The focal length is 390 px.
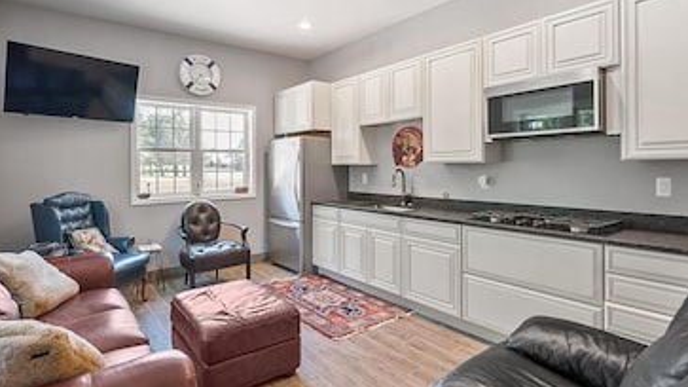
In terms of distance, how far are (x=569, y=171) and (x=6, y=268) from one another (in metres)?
3.79

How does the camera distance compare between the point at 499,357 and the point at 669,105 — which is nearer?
the point at 499,357

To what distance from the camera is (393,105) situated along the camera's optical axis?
4.01 metres

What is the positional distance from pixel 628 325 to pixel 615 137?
4.14 feet

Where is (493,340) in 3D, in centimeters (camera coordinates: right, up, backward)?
(108, -108, -298)

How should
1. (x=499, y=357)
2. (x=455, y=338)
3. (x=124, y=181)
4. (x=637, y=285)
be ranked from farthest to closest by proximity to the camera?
(x=124, y=181) → (x=455, y=338) → (x=637, y=285) → (x=499, y=357)

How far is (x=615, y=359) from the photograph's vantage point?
1570 mm

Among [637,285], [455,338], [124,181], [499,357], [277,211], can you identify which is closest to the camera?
[499,357]

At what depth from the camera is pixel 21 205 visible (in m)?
3.53

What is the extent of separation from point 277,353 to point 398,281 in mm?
1547

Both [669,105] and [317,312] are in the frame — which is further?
[317,312]

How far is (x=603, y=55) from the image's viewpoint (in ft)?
8.49

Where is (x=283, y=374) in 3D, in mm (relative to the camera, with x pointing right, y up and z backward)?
(-391, -1101, -2363)

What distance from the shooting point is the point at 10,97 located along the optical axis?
325cm

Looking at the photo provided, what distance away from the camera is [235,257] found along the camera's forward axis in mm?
3923

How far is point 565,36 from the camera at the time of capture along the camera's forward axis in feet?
8.96

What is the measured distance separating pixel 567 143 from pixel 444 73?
3.74 feet

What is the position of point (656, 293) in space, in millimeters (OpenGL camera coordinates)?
(1675, -533, -2248)

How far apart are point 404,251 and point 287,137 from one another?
90.7 inches

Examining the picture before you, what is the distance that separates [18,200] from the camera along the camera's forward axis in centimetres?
351

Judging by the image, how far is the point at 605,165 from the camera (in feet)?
9.46

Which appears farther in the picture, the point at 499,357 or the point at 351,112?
the point at 351,112

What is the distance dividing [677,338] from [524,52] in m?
2.32
